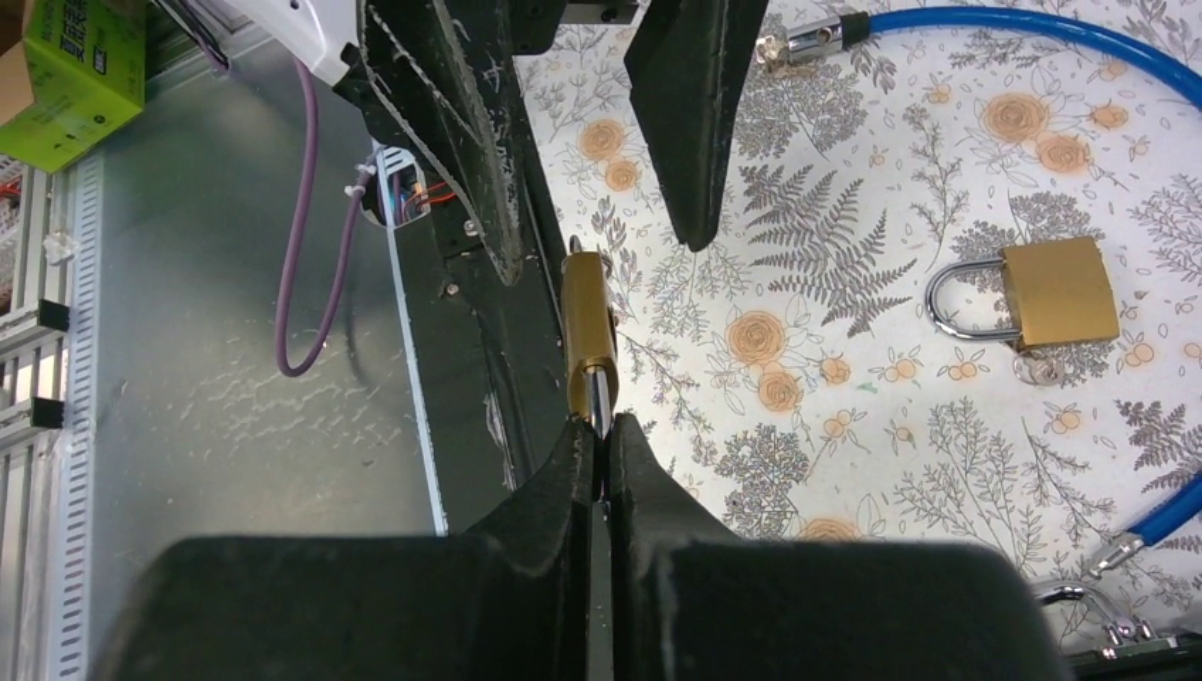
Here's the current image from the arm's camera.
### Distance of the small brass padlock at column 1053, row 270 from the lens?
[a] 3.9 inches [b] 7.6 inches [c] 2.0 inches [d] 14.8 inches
[d]

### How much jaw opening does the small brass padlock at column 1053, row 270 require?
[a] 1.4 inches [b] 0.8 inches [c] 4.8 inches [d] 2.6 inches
[d]

